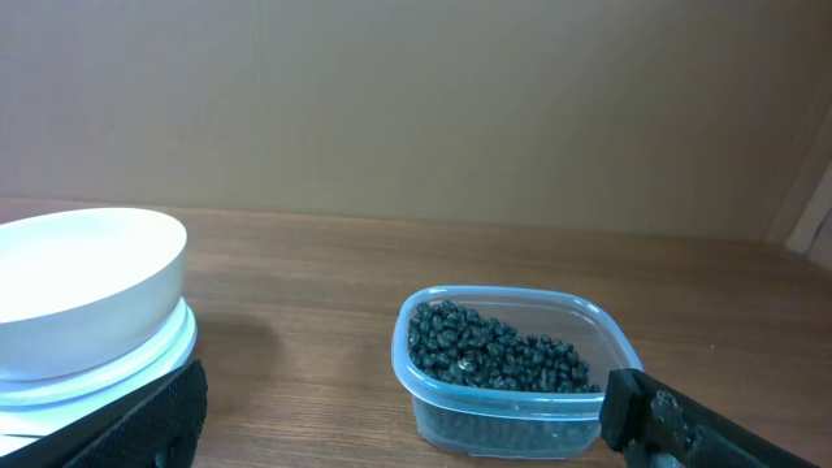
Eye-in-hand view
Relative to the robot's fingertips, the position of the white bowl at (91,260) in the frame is higher.
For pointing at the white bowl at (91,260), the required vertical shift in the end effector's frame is down.
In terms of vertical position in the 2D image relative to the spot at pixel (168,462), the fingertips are further up.
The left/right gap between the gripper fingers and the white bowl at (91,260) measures 28.4 cm to the left.
